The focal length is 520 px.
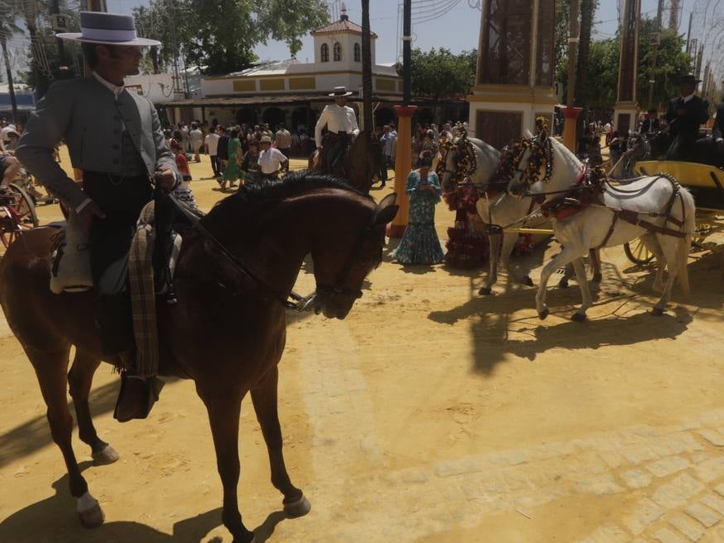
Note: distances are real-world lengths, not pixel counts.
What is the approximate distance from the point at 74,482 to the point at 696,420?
4495 millimetres

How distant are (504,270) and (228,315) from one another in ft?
20.7

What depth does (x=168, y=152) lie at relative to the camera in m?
3.07

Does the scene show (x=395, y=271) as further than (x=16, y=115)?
No

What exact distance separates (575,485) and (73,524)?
3.14 meters

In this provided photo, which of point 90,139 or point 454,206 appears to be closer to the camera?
point 90,139

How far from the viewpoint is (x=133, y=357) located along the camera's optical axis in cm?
299

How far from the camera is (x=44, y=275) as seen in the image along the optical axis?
3207 millimetres

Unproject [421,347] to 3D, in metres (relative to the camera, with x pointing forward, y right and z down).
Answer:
(5.61, 0.66, 0.81)

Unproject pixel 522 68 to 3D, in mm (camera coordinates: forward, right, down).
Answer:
(10787, 3539, -4474)

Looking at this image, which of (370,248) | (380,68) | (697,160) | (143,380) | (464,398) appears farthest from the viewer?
(380,68)

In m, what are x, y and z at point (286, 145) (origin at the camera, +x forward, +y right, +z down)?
(15.51, -2.13, -3.71)

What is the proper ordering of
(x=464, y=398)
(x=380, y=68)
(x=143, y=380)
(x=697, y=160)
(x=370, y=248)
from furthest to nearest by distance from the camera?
(x=380, y=68) > (x=697, y=160) > (x=464, y=398) > (x=143, y=380) > (x=370, y=248)

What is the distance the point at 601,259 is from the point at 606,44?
2881 centimetres

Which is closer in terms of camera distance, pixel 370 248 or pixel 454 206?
pixel 370 248

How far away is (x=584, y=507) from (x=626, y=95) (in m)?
21.9

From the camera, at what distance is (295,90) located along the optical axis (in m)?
30.8

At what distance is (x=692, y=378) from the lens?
4671 mm

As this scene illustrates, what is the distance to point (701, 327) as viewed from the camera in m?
5.87

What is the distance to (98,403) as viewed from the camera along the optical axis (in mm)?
4963

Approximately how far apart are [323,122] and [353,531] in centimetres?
832

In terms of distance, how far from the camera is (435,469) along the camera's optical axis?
3.66 m

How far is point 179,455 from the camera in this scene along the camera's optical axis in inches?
159
